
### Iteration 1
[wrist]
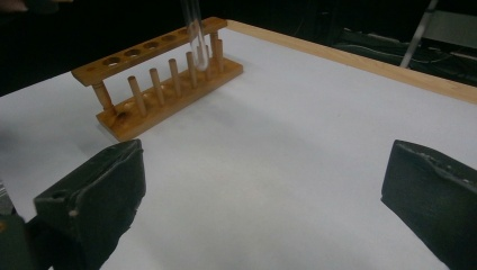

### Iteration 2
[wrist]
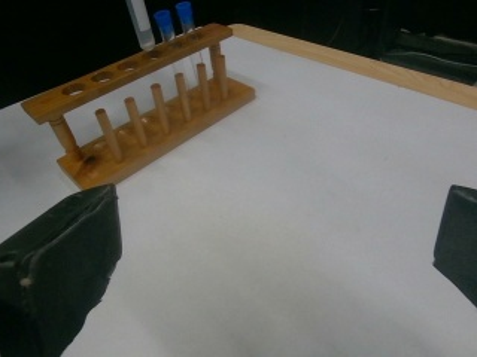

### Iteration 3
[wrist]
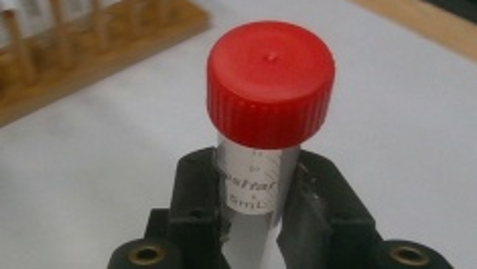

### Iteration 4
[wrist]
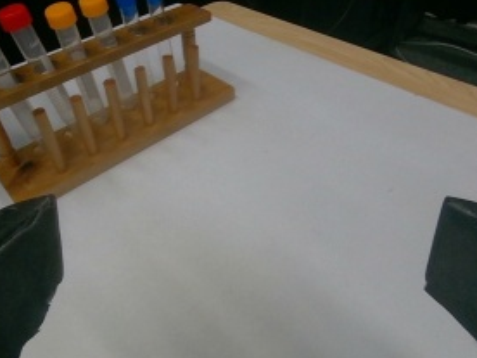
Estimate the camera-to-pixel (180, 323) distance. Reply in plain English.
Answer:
Its depth is about 23.0 centimeters.
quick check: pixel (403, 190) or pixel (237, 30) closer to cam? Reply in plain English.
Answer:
Pixel (403, 190).
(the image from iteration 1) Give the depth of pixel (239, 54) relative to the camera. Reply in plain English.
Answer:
Its depth is about 49.7 centimeters.
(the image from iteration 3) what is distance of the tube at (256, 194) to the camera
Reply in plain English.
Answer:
I'd estimate 8.4 centimeters.
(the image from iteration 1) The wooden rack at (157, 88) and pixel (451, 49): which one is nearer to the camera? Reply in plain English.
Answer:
The wooden rack at (157, 88) is in front.
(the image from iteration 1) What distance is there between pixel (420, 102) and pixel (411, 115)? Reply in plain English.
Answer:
It's about 4.0 centimeters.
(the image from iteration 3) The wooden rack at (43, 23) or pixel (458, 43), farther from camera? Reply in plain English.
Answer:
Probably pixel (458, 43).
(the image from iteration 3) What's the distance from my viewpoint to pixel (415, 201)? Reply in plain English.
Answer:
Roughly 28.5 centimeters from the viewpoint.
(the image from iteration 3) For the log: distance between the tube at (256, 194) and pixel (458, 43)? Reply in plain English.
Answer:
Roughly 43.4 centimeters in a straight line.
